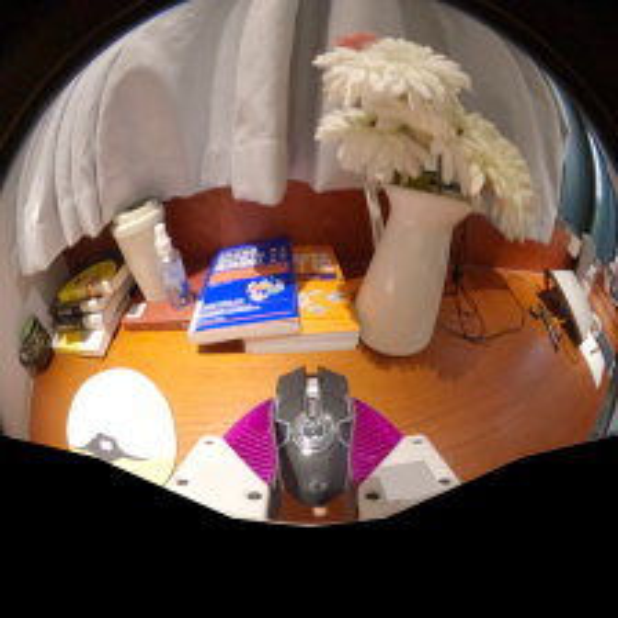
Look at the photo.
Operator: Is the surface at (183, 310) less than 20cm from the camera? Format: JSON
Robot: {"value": false}
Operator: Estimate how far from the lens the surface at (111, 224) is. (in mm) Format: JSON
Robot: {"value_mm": 249}
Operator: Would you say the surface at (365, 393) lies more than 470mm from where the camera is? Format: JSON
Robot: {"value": false}
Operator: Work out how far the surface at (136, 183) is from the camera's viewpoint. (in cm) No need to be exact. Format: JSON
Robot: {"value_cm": 24}
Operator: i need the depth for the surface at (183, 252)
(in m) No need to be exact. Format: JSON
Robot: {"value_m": 0.42}
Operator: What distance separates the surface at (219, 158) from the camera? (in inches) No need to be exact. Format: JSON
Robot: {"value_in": 12}
